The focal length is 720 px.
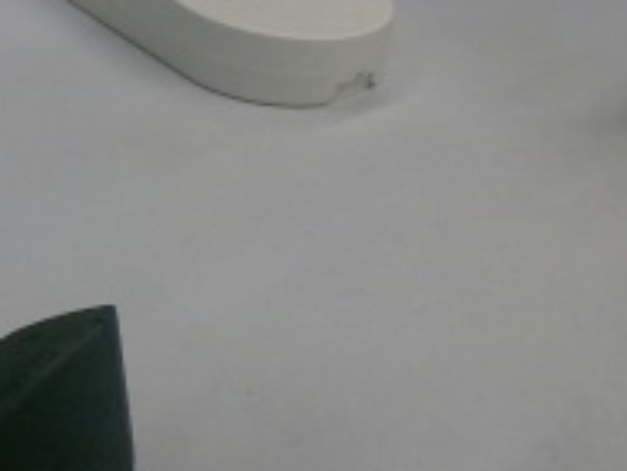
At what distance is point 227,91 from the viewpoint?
300 mm

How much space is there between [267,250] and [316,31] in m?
0.10

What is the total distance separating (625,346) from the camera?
21.7cm

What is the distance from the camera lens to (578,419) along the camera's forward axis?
0.19 metres

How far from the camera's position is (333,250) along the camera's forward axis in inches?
9.29

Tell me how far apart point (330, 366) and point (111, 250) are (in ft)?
0.25

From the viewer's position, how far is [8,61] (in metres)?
0.30

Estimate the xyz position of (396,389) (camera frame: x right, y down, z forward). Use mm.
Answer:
(23, 42, 195)

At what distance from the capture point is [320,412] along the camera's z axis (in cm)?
18.6

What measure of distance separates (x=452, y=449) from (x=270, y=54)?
0.17 meters

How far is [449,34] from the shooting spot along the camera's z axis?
0.38 metres

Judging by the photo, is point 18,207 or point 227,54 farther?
point 227,54

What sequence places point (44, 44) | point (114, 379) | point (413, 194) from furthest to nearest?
point (44, 44), point (413, 194), point (114, 379)

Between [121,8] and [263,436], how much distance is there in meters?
0.21

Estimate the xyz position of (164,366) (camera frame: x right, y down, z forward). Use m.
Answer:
(-0.038, 0.034, 0.193)

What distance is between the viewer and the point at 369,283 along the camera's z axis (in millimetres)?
226

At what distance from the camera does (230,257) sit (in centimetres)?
22.9

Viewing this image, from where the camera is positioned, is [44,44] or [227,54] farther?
[44,44]

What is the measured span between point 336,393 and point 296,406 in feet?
0.04

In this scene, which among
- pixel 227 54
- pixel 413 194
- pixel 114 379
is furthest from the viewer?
pixel 227 54

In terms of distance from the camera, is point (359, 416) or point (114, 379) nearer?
point (114, 379)

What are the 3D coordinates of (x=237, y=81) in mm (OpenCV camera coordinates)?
(-29, -60, 295)

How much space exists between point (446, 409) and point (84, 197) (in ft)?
0.44
